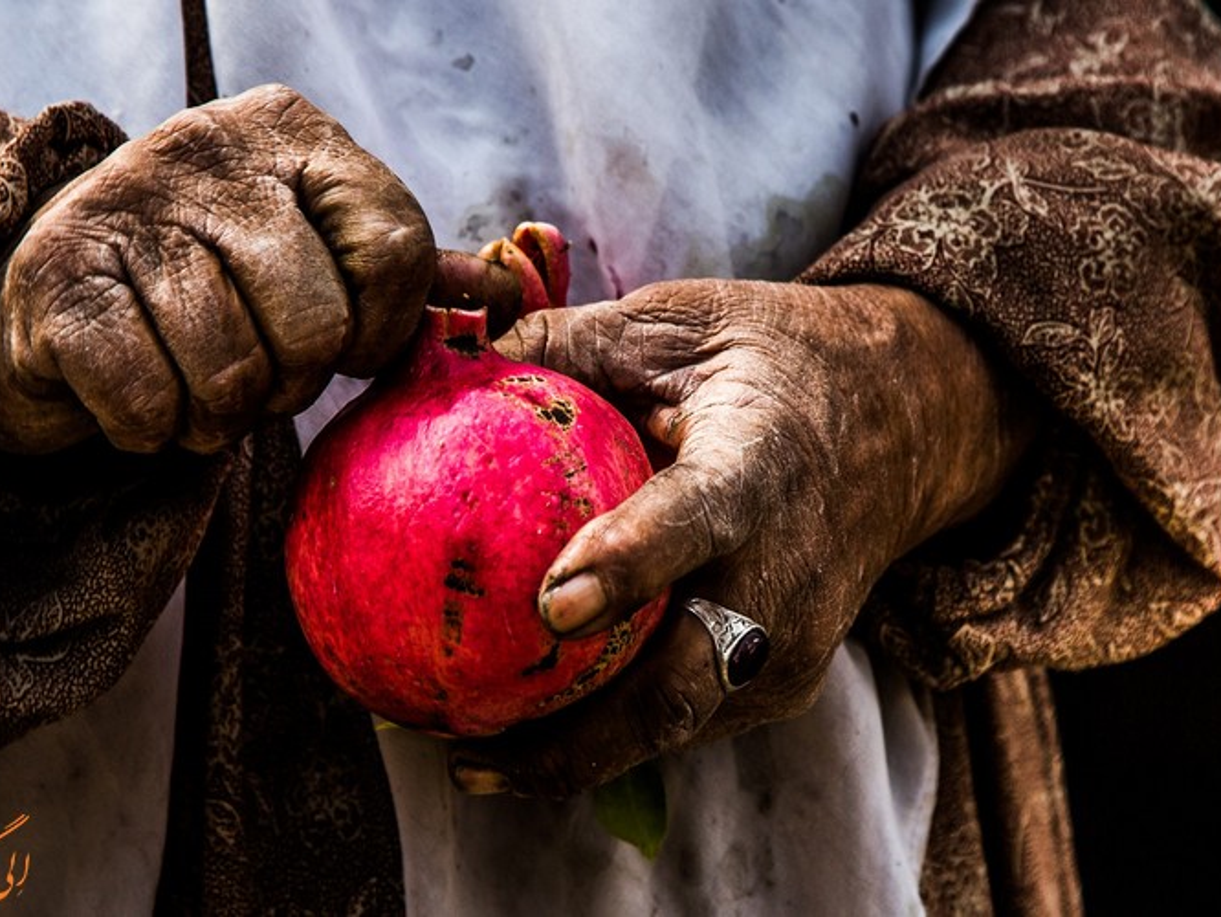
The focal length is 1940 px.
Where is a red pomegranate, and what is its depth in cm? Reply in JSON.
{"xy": [459, 527], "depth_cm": 42.4}
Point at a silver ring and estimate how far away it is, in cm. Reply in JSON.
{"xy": [732, 642], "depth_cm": 43.8}
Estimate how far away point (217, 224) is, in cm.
41.8
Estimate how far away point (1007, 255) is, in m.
0.561
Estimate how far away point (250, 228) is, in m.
0.418
